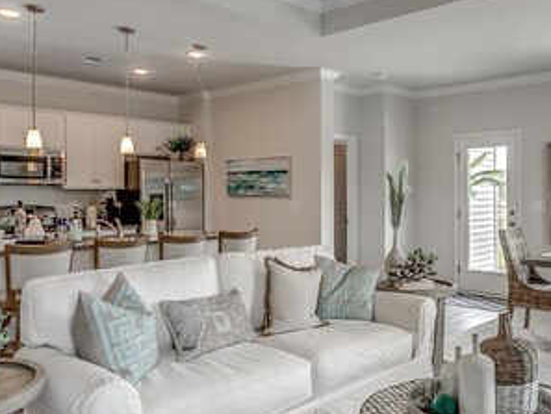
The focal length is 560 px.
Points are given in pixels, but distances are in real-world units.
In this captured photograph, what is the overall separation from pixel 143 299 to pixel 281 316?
0.84 meters

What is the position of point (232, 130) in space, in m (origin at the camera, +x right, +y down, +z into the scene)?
(-0.51, -0.98, 7.33)

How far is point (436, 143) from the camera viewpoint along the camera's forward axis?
288 inches

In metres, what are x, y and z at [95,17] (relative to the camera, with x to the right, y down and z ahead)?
(-1.34, -1.44, 4.48)

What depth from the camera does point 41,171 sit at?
6.88m

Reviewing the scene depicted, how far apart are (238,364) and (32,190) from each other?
17.5 ft

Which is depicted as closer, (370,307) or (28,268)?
(370,307)

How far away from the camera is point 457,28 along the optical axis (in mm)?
4467

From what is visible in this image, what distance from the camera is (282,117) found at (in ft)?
21.6

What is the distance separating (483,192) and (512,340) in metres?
5.25

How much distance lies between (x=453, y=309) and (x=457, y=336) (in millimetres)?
1151

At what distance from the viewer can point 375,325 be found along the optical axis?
3.35 m

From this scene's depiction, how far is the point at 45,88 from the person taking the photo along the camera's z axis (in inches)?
286

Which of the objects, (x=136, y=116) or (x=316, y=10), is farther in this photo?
(x=136, y=116)

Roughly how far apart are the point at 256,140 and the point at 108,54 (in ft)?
6.20

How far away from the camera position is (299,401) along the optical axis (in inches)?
106

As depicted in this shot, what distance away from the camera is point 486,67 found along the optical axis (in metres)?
6.01

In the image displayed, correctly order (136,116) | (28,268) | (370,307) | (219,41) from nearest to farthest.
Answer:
(370,307)
(28,268)
(219,41)
(136,116)

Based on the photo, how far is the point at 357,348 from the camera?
9.80 ft

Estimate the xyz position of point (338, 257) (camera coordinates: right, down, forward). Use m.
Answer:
(0.88, 0.68, 7.60)

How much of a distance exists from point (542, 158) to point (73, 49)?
204 inches

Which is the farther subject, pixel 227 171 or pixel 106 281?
pixel 227 171

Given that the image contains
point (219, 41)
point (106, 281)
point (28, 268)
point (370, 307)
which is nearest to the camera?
point (106, 281)
